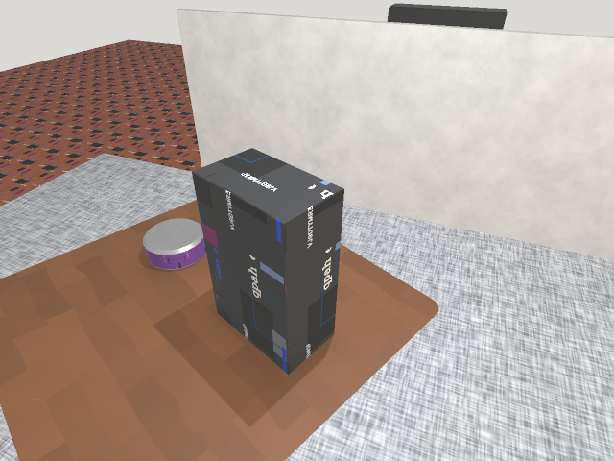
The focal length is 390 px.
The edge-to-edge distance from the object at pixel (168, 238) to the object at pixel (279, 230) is 10 centimeters.
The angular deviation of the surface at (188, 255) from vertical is 0°.
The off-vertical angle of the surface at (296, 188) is 90°.
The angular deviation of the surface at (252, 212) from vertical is 1°.
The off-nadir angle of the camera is 54°.
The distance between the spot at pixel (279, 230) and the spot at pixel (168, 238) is 30 centimeters.
